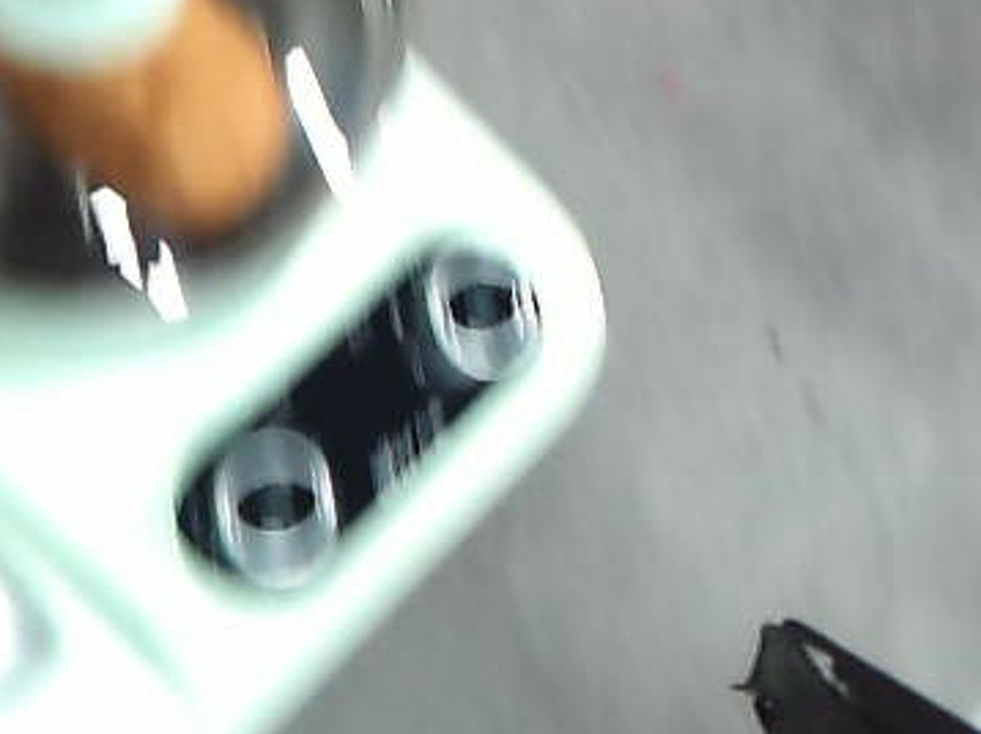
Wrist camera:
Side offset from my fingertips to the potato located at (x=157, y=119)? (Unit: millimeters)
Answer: Left: 48 mm.
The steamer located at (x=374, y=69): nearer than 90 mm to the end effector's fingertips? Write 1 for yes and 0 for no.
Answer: 0
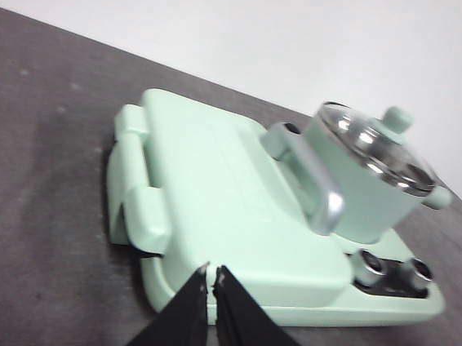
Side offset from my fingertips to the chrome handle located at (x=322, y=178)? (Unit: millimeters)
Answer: Right: 99 mm.
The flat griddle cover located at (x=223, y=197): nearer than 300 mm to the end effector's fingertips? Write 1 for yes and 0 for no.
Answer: 1
